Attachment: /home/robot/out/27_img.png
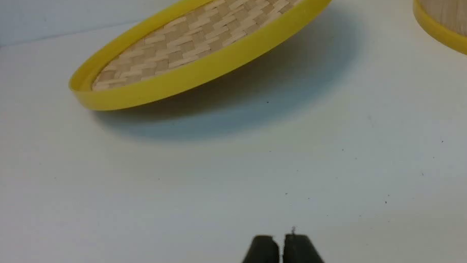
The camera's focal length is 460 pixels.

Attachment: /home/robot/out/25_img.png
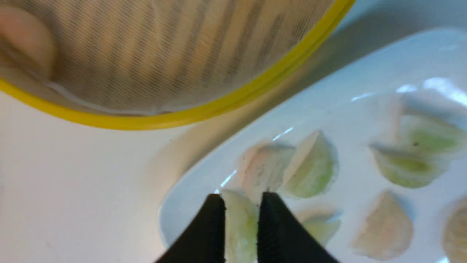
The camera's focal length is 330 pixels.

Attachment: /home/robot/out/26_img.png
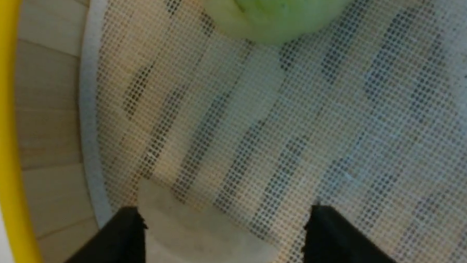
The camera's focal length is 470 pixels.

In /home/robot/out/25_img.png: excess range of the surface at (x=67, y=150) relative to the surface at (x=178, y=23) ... 5.2 centimeters.
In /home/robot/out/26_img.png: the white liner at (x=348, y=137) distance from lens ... 14.2 centimeters.
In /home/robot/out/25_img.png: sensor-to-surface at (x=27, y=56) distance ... 18.3 centimeters.
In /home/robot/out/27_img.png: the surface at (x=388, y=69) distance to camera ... 38.9 centimeters.
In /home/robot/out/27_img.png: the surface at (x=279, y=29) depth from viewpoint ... 33.0 centimeters.
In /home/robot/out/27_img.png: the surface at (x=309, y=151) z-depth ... 33.0 centimeters.
